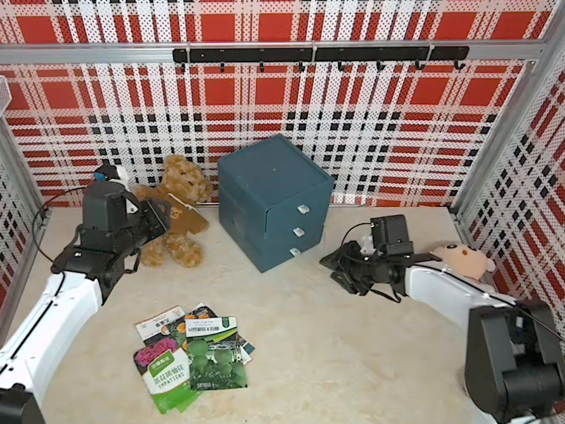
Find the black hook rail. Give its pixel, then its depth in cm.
(458, 55), 90.9 cm
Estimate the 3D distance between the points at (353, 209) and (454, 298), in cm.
67.8
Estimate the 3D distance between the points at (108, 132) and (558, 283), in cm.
105.6
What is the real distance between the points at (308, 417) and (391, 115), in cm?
72.0
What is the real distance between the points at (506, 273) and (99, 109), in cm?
105.8
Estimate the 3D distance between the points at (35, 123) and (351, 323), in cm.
89.0
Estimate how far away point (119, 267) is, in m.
0.64
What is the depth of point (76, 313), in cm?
54.5
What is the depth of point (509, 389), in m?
0.51
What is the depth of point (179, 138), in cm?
112.4
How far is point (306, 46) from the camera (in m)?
0.92
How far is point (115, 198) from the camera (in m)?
0.63
